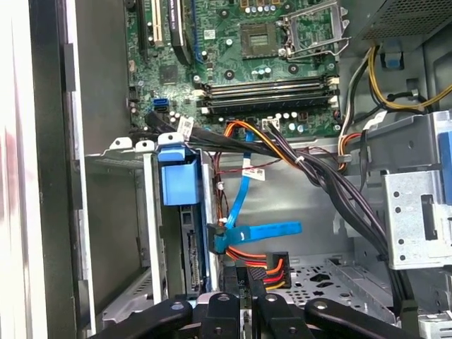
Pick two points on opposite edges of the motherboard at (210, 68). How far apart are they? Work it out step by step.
Actual size ≈ 24.3 cm
Edges: (128, 68), (337, 68)
Apparent size = 337 − 128 = 209 px
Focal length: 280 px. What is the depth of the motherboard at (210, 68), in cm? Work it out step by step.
Depth = focal length × actual size ÷ apparent size = 280 × 24.3 ÷ 209 = 32.6 cm
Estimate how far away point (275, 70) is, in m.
0.33
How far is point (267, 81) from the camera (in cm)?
31.8
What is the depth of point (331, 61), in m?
0.32
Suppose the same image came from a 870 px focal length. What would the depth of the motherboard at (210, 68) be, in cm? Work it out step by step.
Depth = focal length × actual size ÷ apparent size = 870 × 24.3 ÷ 209 = 101.2 cm
